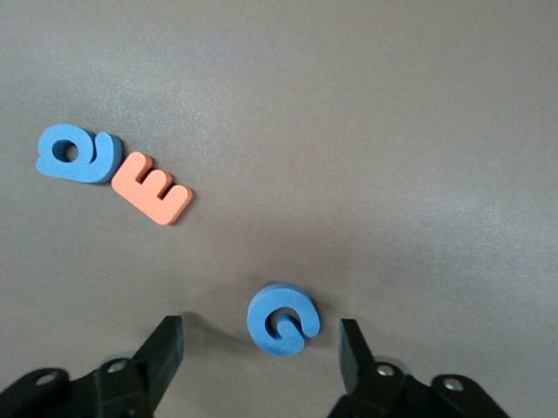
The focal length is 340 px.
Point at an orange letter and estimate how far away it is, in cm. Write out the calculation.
Pixel: (153, 187)
Opposite edges: (121, 165), (181, 212)
Span in the image = sqrt((181 - 121)^2 + (212 - 165)^2) = 76 px
Real span ≈ 3.3 cm
Distance from the camera = focal length * real span / span in the image = 340 * 3.3 / 76 = 14.8 cm
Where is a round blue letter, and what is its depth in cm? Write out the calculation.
Pixel: (283, 320)
Opposite edges: (256, 344), (306, 294)
Span in the image = sqrt((306 - 256)^2 + (344 - 294)^2) = 71 px
Real span ≈ 3.2 cm
Distance from the camera = focal length * real span / span in the image = 340 * 3.2 / 71 = 15.3 cm
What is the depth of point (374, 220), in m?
0.156
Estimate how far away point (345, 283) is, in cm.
15.8
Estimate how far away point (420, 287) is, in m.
0.159
